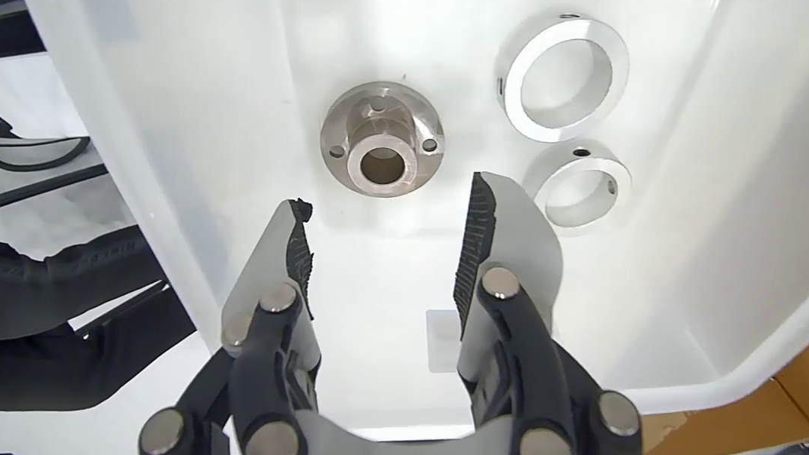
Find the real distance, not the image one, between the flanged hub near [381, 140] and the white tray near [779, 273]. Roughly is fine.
21 cm

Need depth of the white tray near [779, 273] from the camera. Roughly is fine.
17 cm

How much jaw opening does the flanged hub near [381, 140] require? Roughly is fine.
6 cm

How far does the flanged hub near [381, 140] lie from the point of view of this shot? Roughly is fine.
15 cm

